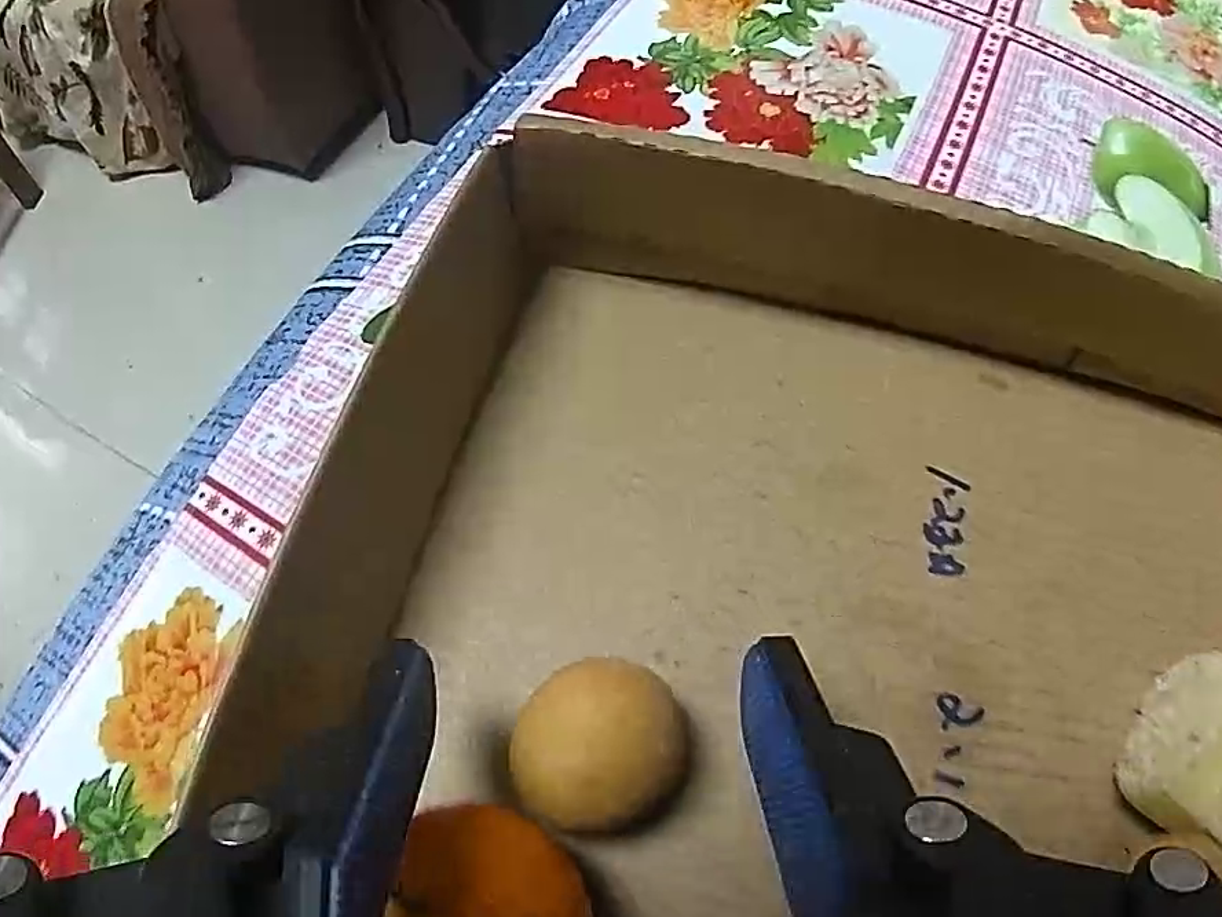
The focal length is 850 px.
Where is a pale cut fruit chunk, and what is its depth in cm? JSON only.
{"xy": [1214, 764], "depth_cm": 10.3}
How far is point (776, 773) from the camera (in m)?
0.10
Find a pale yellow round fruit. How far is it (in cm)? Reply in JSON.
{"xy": [602, 744], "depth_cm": 11.9}
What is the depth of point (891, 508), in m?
0.16
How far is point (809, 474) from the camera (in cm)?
16.1
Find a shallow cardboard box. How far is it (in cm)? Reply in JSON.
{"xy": [904, 214], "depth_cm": 15.0}
